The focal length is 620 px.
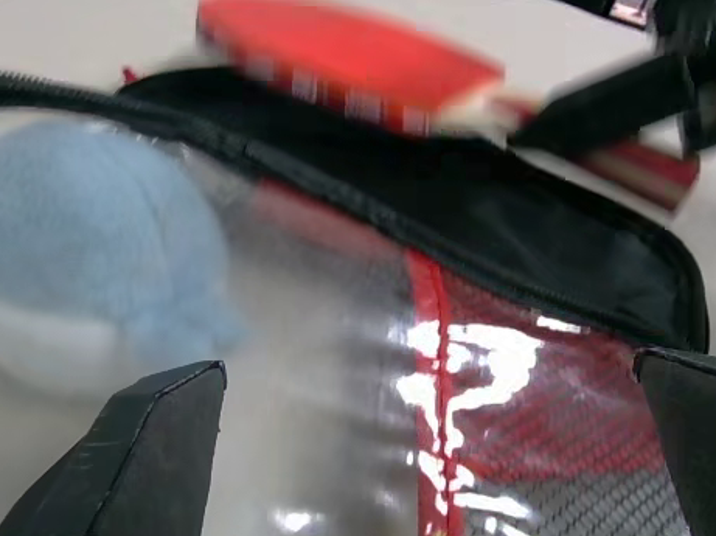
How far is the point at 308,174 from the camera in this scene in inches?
7.45

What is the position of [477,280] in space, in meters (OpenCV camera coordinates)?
(0.038, 0.004, 0.192)

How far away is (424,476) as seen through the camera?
0.152m

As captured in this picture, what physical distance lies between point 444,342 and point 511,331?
2.5 cm

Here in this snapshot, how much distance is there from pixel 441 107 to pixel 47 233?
0.168 metres

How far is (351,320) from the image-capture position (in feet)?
0.619

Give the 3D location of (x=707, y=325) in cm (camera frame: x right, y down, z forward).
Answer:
(13.8, 2.3, 23.6)

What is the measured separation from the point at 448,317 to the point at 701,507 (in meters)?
0.109

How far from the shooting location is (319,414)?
16.9cm

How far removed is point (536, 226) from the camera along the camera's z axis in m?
0.258

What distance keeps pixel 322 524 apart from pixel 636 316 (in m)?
0.139

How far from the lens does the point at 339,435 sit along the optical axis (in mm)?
164

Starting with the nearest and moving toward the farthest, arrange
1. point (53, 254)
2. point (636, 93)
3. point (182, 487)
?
1. point (182, 487)
2. point (53, 254)
3. point (636, 93)

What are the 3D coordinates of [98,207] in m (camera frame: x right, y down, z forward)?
(-0.060, -0.014, 0.142)

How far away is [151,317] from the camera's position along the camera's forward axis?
0.146 metres

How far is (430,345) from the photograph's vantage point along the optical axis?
17.9 cm

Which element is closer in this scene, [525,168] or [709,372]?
[709,372]

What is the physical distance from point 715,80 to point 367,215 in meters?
0.151

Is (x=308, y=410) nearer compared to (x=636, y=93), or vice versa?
(x=308, y=410)

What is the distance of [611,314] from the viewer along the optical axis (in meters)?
0.198

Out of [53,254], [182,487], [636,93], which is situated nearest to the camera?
[182,487]

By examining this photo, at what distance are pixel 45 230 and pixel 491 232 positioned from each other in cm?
16.4

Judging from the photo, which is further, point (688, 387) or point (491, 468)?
point (491, 468)
